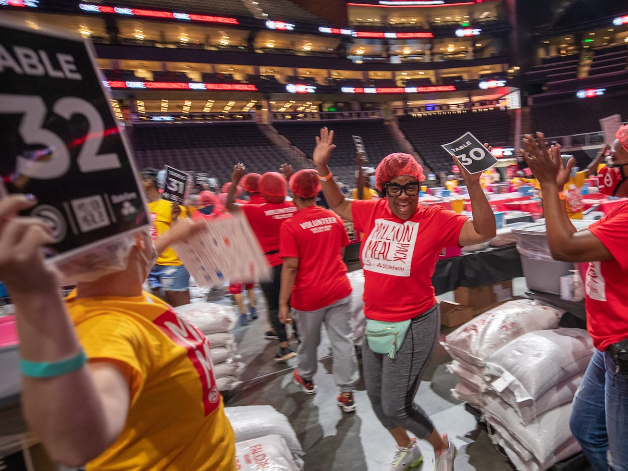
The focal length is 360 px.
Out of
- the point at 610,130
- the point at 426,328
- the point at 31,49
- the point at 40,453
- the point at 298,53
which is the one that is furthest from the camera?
the point at 298,53

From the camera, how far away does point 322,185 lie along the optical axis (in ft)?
7.48

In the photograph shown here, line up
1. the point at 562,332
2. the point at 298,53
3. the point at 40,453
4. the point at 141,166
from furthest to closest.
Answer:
the point at 298,53, the point at 141,166, the point at 562,332, the point at 40,453

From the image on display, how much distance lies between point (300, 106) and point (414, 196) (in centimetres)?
3024

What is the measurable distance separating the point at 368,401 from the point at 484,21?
41126mm

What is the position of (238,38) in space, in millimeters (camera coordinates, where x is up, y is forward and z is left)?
(15117, 27680, 5788)

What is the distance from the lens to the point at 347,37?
1198 inches

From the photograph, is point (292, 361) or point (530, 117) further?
point (530, 117)

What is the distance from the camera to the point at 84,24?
21.7 metres

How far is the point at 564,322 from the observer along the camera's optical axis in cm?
276

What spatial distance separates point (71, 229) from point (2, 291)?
2229 millimetres

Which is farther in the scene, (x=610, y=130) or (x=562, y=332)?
(x=610, y=130)

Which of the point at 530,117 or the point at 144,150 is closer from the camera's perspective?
the point at 144,150

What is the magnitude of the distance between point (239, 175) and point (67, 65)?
1986mm

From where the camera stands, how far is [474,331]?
250 centimetres

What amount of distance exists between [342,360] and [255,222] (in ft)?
4.65

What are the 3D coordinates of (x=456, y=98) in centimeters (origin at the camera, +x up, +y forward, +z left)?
(1270, 3356, -1322)

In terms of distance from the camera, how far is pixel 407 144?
27365mm

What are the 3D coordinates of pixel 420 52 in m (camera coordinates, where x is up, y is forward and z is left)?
(17.56, 34.72, -10.17)

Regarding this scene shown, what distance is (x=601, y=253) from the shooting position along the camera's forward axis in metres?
1.33

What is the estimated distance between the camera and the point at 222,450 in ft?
3.33

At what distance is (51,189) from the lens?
0.60 m

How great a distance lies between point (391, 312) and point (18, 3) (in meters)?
26.3
